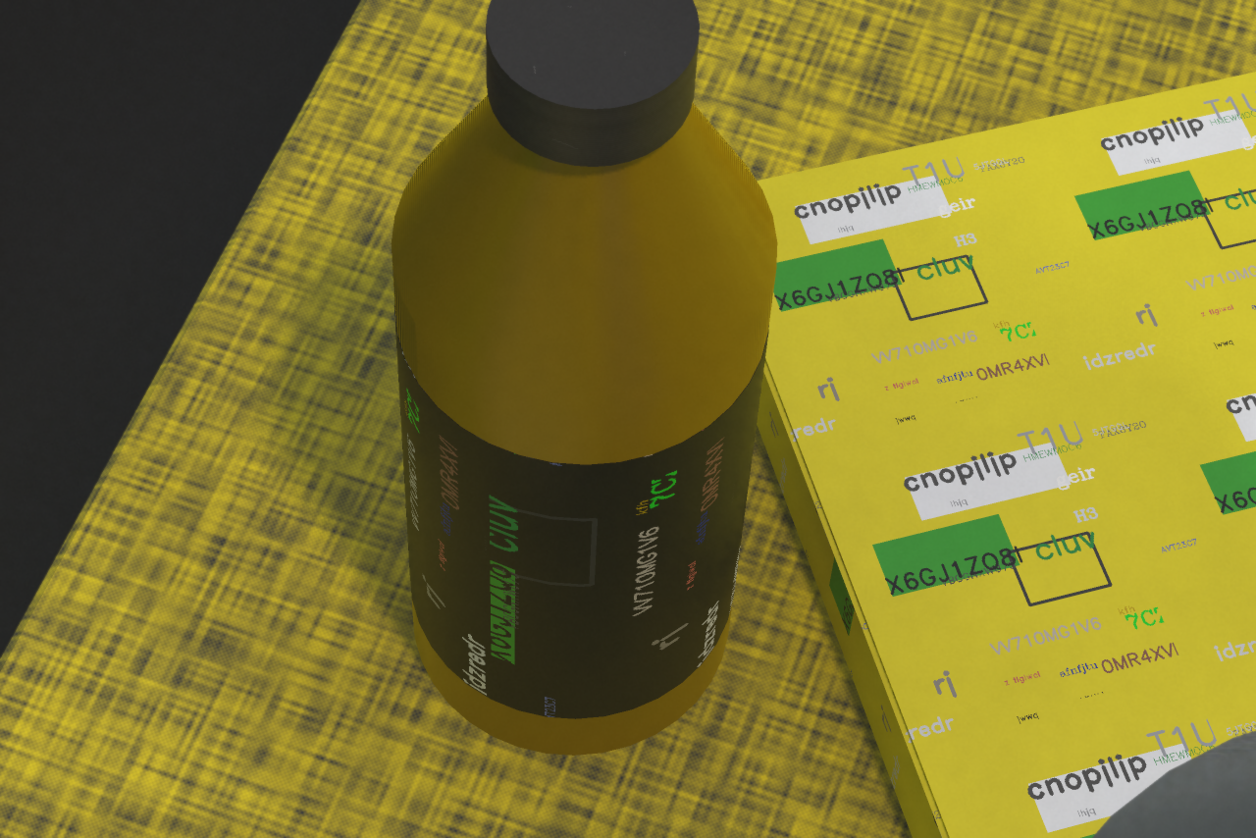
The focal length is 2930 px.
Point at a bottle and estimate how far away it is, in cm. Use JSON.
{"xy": [579, 379], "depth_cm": 43.6}
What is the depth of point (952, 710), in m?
0.524
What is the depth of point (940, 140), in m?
0.593
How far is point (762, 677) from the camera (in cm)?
54.9
